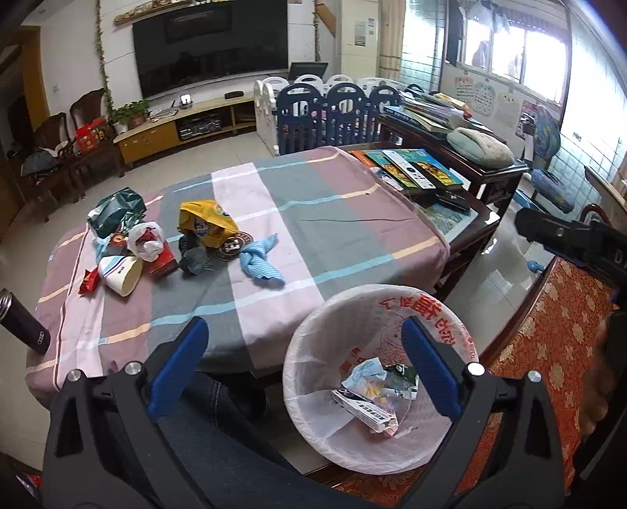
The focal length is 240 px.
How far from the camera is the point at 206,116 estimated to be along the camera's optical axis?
76.92 inches

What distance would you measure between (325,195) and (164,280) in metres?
0.394

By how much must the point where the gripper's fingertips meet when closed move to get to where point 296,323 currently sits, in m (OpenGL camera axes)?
(-0.010, -0.069, -0.208)

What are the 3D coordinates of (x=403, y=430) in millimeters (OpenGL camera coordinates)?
(174, -315, -308)

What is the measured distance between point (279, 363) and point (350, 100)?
1.817 metres

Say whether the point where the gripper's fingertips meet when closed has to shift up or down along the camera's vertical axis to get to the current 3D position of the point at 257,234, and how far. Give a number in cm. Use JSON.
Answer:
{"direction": "up", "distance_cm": 6.7}

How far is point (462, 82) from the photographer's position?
92.01 inches

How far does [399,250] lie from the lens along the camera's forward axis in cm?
42.9

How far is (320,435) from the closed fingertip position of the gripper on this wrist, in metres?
0.202

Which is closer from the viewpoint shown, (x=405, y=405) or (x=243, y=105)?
(x=405, y=405)

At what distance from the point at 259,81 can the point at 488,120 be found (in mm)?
3116

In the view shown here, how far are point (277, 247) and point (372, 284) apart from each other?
18.0 cm

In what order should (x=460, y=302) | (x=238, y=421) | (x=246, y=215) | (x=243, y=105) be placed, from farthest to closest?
(x=243, y=105) → (x=460, y=302) → (x=246, y=215) → (x=238, y=421)

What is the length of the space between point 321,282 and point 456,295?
2.672 feet

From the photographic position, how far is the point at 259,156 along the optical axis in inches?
72.41

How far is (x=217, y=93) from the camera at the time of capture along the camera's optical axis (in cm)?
210.7

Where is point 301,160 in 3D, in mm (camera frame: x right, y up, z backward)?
(-7, 275, -693)

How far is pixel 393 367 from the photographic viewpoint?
1.271ft

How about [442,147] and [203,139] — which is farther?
[203,139]

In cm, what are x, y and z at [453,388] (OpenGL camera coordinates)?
(5.2, -4.7, -6.1)

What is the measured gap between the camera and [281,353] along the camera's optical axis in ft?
1.165

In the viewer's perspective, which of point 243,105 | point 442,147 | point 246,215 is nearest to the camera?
point 246,215

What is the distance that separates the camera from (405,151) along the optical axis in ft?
2.327

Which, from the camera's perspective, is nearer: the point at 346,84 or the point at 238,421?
the point at 238,421

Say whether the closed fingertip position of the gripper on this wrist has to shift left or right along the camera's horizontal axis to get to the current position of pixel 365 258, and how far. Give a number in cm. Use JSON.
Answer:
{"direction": "right", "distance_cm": 11.0}

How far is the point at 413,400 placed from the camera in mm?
353

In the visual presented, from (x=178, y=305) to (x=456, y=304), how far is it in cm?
98.8
